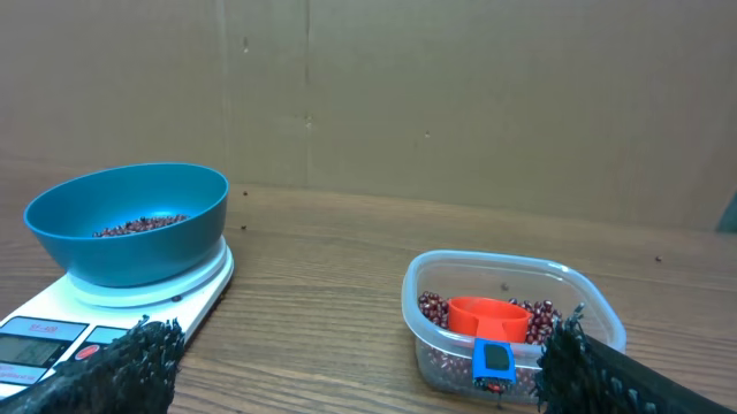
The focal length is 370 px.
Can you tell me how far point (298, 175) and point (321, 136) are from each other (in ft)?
0.265

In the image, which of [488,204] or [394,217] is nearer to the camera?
[394,217]

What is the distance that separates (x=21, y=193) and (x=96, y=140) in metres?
0.142

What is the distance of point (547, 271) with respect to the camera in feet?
1.087

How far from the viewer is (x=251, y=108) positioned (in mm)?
601

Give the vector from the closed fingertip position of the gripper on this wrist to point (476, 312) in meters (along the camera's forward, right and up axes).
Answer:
(0.215, 0.092, -0.054)

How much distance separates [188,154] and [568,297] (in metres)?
0.607

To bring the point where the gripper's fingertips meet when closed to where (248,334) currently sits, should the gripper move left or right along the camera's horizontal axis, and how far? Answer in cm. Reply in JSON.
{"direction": "left", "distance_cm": 10.6}

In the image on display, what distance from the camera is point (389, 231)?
0.523m

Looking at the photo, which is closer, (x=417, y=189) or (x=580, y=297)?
(x=580, y=297)

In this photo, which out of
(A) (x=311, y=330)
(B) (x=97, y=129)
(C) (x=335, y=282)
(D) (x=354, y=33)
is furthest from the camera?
(B) (x=97, y=129)

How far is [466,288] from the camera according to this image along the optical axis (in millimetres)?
348

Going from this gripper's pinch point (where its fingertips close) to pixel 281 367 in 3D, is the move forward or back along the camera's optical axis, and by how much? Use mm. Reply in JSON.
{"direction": "forward", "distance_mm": 212}

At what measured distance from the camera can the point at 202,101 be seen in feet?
1.994

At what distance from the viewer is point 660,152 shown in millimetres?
539

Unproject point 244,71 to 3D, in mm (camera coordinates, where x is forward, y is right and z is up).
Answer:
(579, -187, 208)

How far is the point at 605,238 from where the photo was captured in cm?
53.4

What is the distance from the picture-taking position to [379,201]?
610 mm

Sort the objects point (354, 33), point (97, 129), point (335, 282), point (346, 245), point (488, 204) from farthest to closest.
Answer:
point (97, 129)
point (488, 204)
point (354, 33)
point (346, 245)
point (335, 282)

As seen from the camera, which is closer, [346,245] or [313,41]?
[346,245]

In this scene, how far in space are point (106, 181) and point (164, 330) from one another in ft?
1.276

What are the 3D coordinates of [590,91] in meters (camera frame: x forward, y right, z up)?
(0.521, 0.316, 0.160)

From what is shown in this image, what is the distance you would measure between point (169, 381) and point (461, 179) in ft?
1.817

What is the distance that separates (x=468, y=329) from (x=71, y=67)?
73.0 centimetres

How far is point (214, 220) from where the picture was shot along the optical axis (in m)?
0.349

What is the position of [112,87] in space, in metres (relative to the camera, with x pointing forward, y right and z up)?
(0.619, -0.423, 0.196)

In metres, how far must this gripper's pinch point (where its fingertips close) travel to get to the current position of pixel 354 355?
0.245
